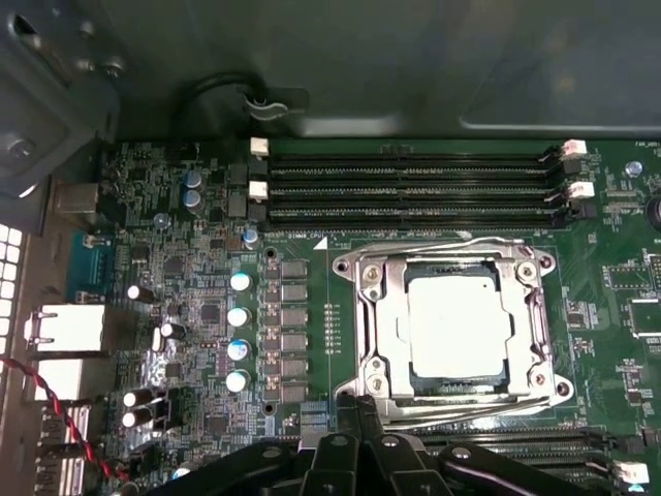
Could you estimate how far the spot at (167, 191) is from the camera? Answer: From the lens, the spot at (167, 191) is about 190 mm away.
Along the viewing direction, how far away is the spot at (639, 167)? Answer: The spot at (639, 167) appears at a camera distance of 199 mm.
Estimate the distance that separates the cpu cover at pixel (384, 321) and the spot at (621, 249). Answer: The cpu cover at pixel (384, 321) and the spot at (621, 249) sit about 120 mm from each other.
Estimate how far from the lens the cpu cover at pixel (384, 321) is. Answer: From the viewpoint of this photo, the cpu cover at pixel (384, 321) is 174 mm away.
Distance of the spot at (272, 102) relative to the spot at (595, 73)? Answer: The vector from the spot at (595, 73) to the spot at (272, 102) has a length of 130 mm.
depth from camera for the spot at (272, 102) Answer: The distance between the lens and the spot at (272, 102) is 176 mm.
